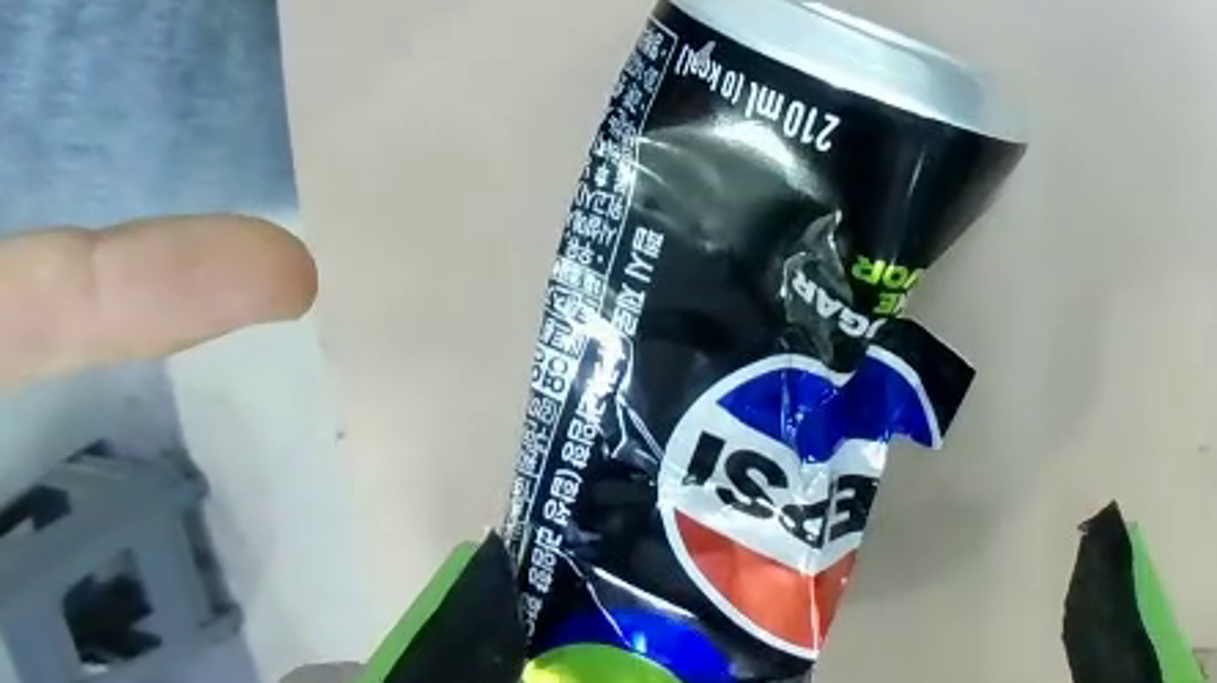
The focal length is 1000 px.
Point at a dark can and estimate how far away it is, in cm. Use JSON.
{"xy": [790, 157], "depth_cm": 11.4}
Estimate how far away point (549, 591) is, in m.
0.138
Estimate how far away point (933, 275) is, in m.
0.160
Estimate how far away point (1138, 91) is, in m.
0.145
